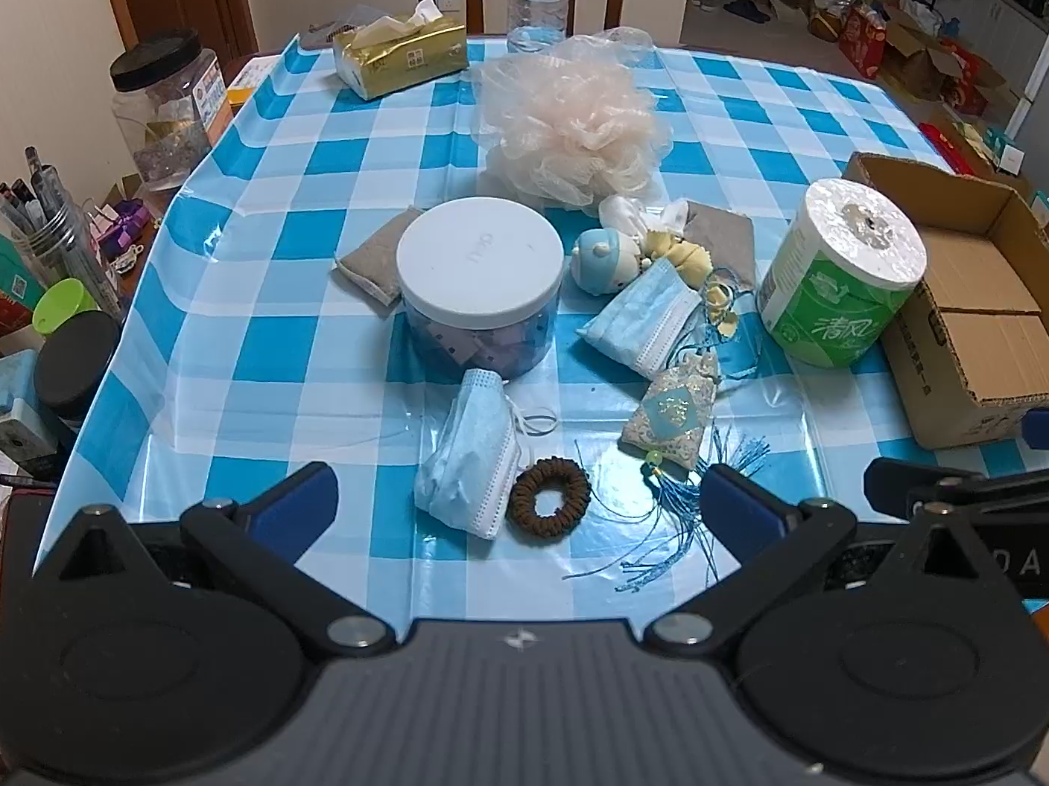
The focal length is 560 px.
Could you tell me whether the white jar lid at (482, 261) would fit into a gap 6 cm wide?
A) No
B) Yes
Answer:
A
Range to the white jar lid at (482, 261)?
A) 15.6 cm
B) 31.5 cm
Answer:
B
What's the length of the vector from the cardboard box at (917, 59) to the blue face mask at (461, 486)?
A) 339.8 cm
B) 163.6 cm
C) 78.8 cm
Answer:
A
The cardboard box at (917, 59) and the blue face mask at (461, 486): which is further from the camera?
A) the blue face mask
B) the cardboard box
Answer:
B
